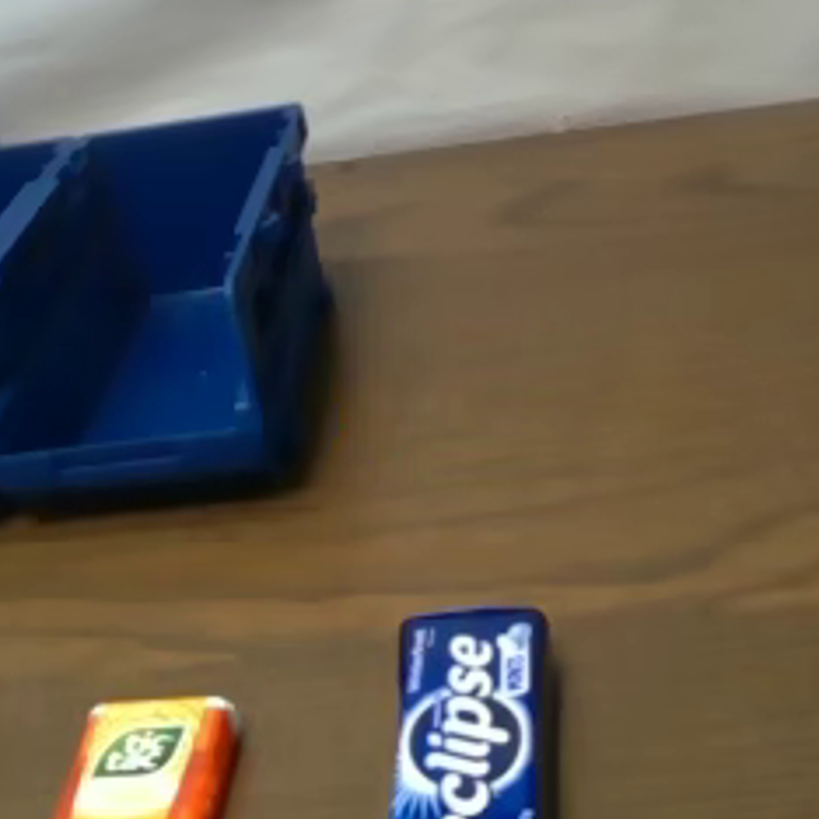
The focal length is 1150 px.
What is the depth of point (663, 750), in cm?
28.2
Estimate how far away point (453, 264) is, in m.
0.510
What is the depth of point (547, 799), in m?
0.250
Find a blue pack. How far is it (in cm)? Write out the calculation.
Location: (467, 750)
Opposite edges: (397, 757), (544, 757)
Span in the image = 544 - 397 = 147 px
True span ≈ 3.3 cm
Depth = focal length × true span / span in the image = 1150 × 3.3 / 147 = 25.8 cm
